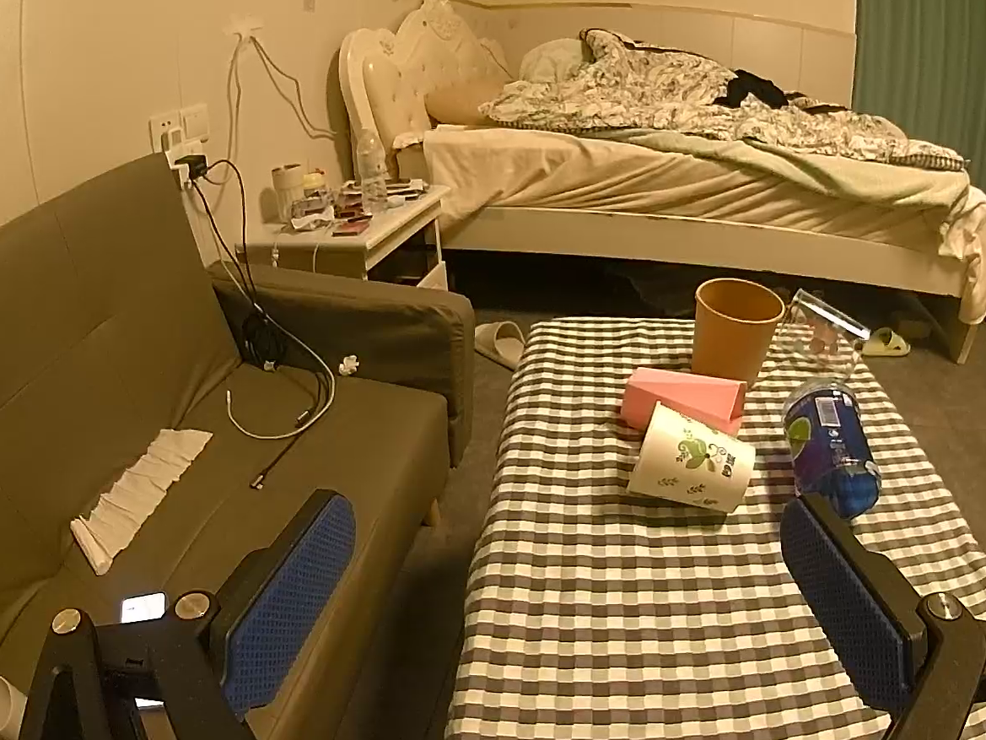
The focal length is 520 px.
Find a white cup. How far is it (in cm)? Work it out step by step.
Pixel: (695, 465)
Endpoints: (681, 502), (708, 426)
Size in the image = √((708 - 681)² + (502 - 426)²) = 81 px
Physical size ≈ 5.7 cm
Depth = focal length · physical size / size in the image = 520 · 5.7 / 81 = 36.6 cm
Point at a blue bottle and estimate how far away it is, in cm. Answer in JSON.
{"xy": [821, 427], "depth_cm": 35.8}
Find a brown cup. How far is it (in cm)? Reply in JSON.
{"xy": [719, 347], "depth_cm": 47.8}
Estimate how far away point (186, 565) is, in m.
0.494
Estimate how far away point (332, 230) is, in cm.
105.8
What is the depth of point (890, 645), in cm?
6.0
